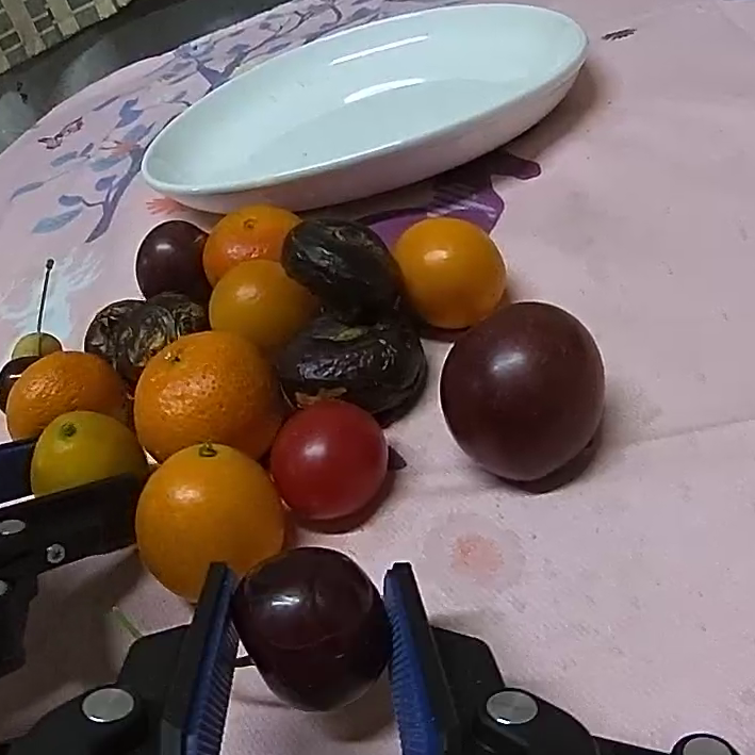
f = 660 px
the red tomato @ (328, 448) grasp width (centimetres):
3
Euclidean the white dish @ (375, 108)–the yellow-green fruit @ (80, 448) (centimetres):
29
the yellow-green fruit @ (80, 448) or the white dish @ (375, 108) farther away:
white dish
